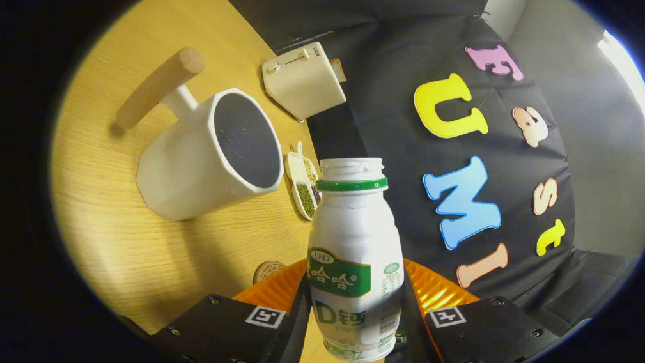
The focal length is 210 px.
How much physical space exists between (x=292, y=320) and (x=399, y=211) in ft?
2.233

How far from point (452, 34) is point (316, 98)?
833 mm

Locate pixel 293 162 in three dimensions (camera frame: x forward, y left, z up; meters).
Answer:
(0.418, 0.059, 0.044)

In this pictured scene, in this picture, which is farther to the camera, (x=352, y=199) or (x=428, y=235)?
(x=428, y=235)

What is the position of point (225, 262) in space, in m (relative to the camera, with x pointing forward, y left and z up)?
(0.178, 0.099, -0.091)

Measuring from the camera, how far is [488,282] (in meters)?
0.590

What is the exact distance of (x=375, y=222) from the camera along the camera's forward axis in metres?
0.097

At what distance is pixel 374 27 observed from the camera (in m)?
0.691

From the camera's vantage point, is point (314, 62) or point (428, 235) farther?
point (428, 235)

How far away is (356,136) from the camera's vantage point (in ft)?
2.373

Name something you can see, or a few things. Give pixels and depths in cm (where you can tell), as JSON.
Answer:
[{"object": "light wooden desk", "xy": [105, 227]}, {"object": "big mug", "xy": [194, 163], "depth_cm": 9.8}, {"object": "grey wall", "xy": [597, 150]}, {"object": "bright light strip", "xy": [635, 87]}, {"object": "toaster", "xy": [303, 80], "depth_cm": 40.7}]

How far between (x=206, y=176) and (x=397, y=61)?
875mm

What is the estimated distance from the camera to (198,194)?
113 millimetres

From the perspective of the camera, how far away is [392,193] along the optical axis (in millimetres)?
696

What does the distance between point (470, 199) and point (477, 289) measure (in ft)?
1.589

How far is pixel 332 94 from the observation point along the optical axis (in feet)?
1.575

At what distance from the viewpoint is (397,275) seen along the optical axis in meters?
0.099

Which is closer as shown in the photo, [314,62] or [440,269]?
[314,62]
